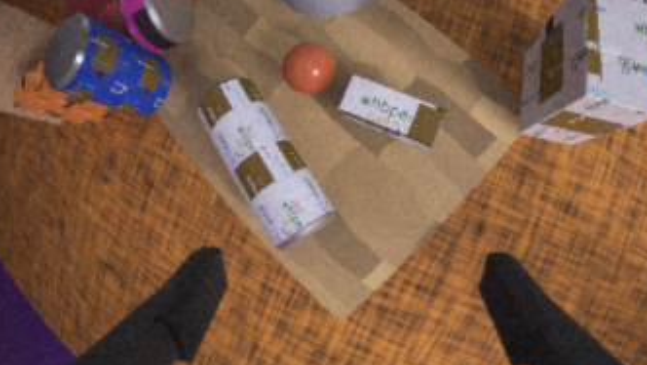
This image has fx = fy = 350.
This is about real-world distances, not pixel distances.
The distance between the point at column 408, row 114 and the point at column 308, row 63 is 8.2 centimetres.
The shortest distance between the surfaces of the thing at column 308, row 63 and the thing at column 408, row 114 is 2.0 centimetres.
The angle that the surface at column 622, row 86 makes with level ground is 0°.
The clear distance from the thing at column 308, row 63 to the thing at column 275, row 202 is 2.3 centimetres.
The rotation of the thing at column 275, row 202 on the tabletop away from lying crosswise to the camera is 56°.
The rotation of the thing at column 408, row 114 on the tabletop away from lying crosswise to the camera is 24°.
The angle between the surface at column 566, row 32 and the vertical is 0°.
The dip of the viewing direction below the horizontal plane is 76°.
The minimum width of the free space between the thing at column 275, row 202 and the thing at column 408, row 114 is 4.5 centimetres.
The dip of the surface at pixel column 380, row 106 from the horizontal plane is 0°.
